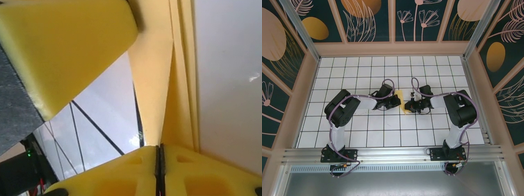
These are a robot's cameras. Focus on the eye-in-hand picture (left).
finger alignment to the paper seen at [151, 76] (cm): left by 0.3, then up by 2.5
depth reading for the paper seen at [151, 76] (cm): 9.3
